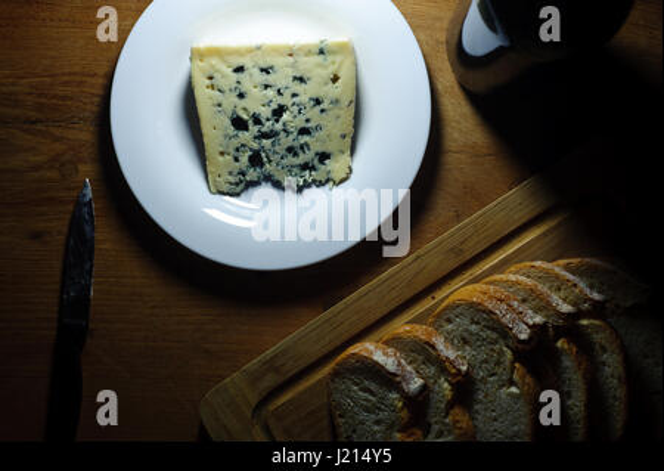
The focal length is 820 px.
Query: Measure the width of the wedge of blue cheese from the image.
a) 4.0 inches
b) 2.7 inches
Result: a) 4.0 inches
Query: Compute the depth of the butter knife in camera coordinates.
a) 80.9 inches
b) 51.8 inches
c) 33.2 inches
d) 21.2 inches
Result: d) 21.2 inches
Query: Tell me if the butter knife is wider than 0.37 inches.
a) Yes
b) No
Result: a) Yes
